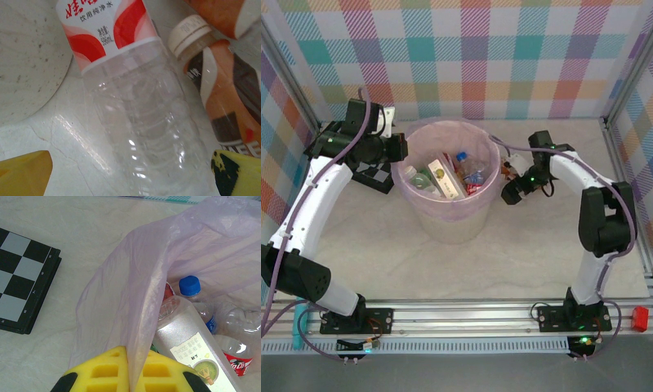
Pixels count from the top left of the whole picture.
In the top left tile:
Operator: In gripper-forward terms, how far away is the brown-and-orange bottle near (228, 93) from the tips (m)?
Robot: It's 0.023 m.
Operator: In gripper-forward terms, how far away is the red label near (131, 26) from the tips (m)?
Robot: It's 0.033 m.
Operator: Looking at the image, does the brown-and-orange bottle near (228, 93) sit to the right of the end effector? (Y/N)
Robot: Y
